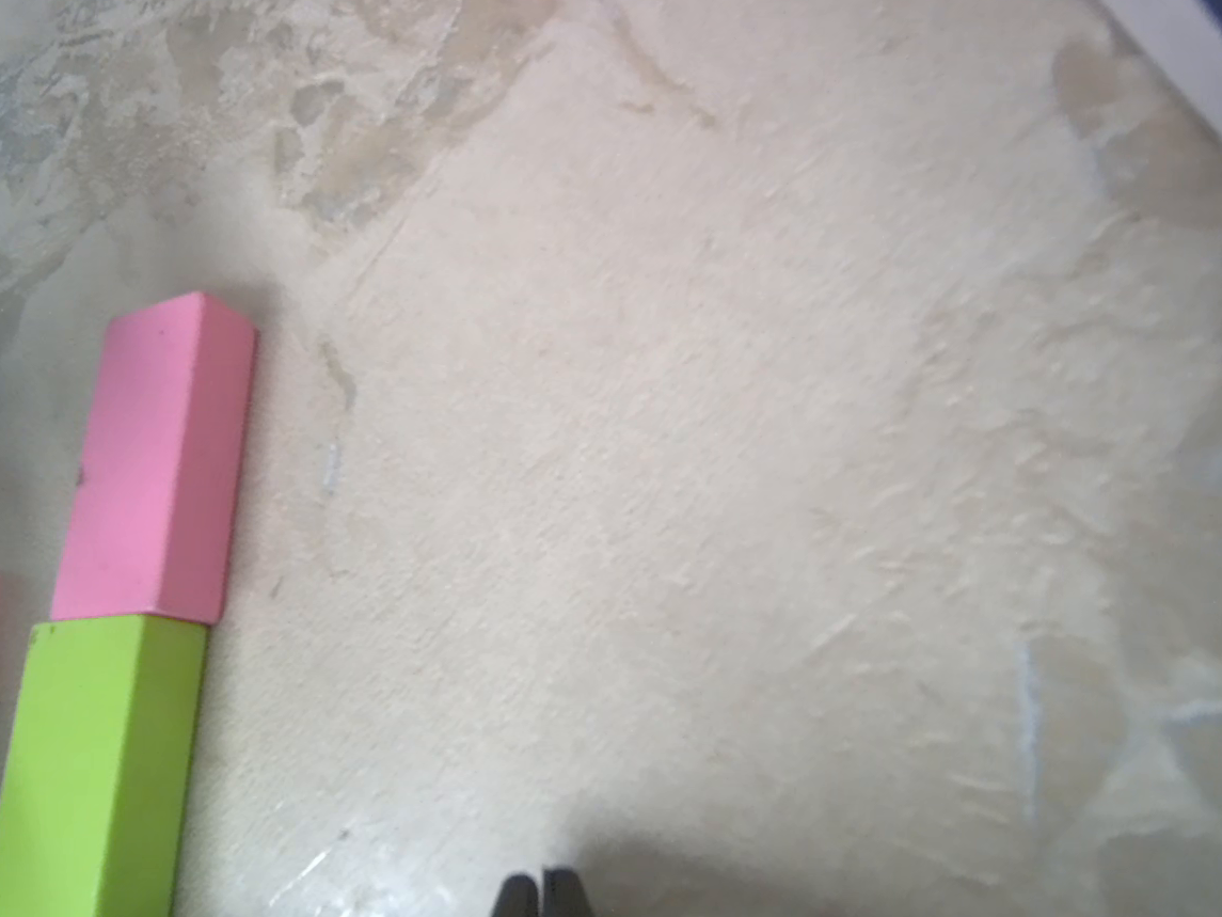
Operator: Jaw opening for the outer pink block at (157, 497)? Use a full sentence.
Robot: A grasp on the outer pink block at (157, 497) requires a jaw opening of about 0.031 metres.
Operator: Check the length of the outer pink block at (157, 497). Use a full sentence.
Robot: The maximum extent of the outer pink block at (157, 497) is roughly 0.059 metres.
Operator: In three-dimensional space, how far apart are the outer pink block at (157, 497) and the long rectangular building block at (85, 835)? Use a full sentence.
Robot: The Euclidean distance from the outer pink block at (157, 497) to the long rectangular building block at (85, 835) measures 0.054 metres.
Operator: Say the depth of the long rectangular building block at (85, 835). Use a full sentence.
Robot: In camera coordinates, the long rectangular building block at (85, 835) has a depth of 0.118 metres.
